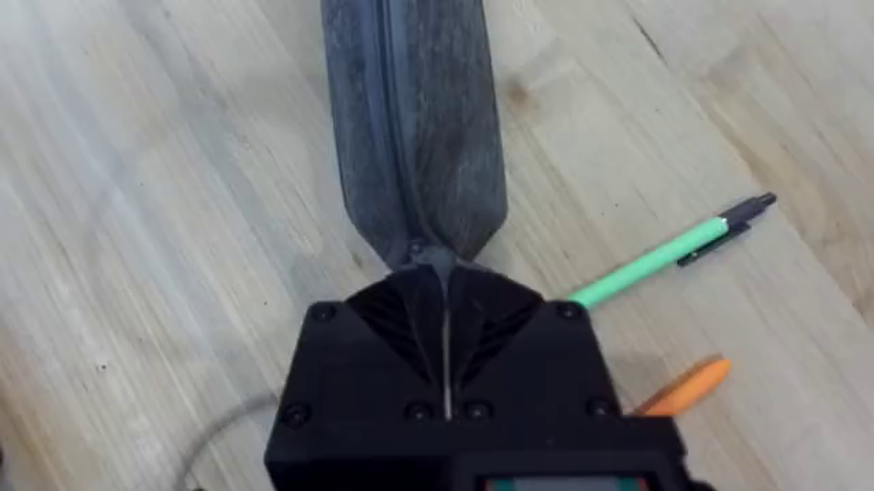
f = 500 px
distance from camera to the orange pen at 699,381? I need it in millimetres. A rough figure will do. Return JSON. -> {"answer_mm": 252}
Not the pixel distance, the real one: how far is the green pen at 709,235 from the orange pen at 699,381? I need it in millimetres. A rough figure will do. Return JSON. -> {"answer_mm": 76}
